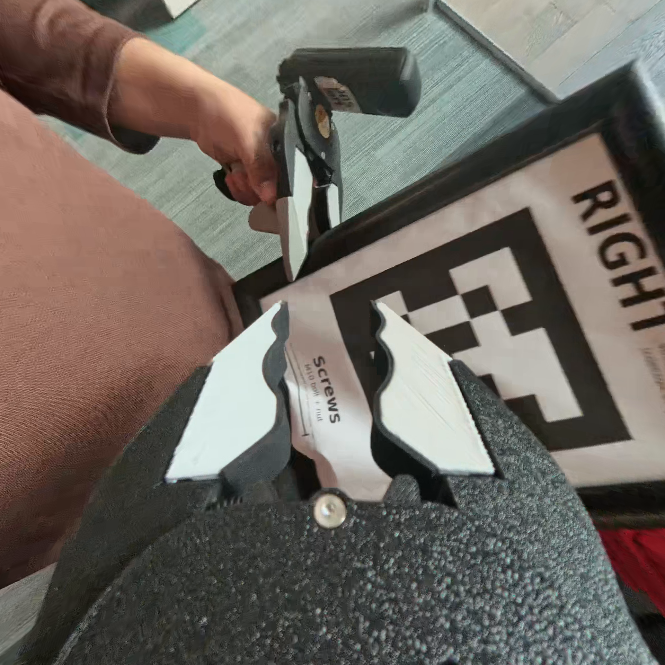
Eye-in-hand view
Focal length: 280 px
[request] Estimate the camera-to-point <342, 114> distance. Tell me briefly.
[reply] Roughly 134.2 cm.
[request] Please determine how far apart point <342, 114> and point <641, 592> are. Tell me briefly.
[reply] 229.1 cm or so.
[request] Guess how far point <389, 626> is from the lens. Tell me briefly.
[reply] Point <389, 626> sits about 3.9 cm away.
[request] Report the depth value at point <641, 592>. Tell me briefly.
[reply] It's 101.6 cm away.
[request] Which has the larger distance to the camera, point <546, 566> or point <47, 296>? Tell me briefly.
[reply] I'd go with point <47, 296>.
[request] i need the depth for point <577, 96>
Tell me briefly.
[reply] Approximately 15.2 cm.
